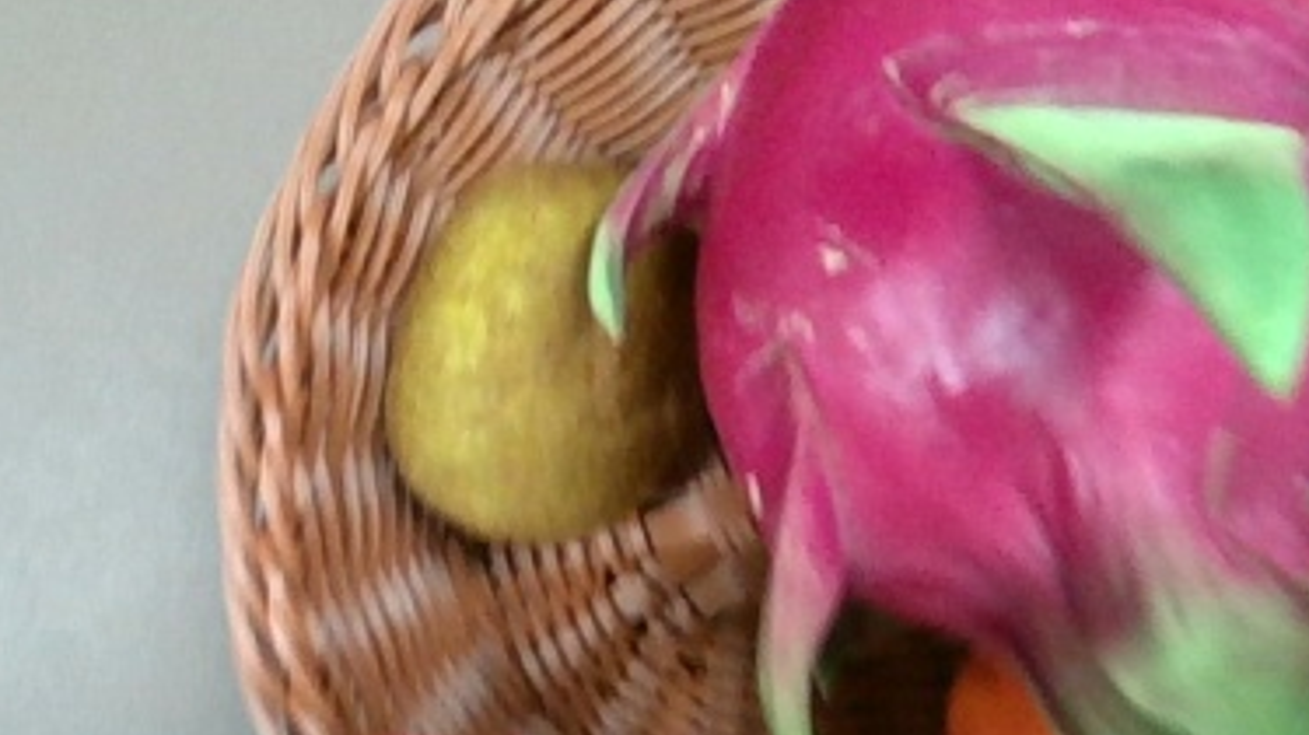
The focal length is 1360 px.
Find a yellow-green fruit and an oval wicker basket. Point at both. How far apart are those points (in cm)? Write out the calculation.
Yellow-green fruit: at (540, 428), depth ~ 22.8 cm
Oval wicker basket: at (561, 26), depth ~ 23.0 cm
Gap in the image plane ~ 6.9 cm
Depth gap = 23.0 - 22.8 = 0.2 cm
Total distance = sqrt(gap in the image plane**2 + depth gap**2) = sqrt(6.9**2 + 0.2**2) = 6.9 cm
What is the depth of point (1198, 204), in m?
0.147
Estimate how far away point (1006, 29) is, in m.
0.157
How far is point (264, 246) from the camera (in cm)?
23.1
